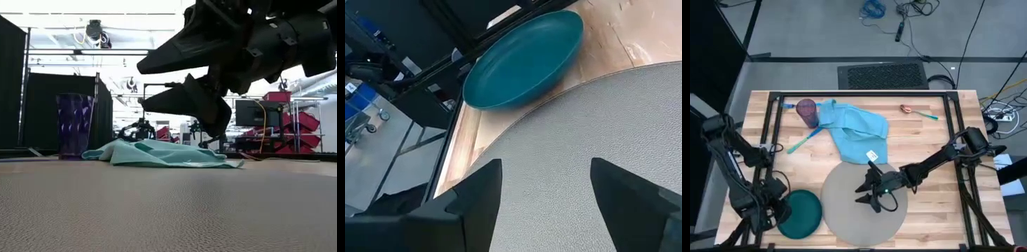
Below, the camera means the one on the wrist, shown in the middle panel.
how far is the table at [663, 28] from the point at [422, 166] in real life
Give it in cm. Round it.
Straight line: 199 cm.
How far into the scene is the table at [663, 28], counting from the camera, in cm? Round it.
Maybe 24 cm.
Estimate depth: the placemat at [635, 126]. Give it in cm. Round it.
Depth: 19 cm.
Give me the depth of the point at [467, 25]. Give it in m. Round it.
About 0.49 m.
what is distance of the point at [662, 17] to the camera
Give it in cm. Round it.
Close to 25 cm.
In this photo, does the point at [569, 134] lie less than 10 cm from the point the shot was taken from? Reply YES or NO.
NO
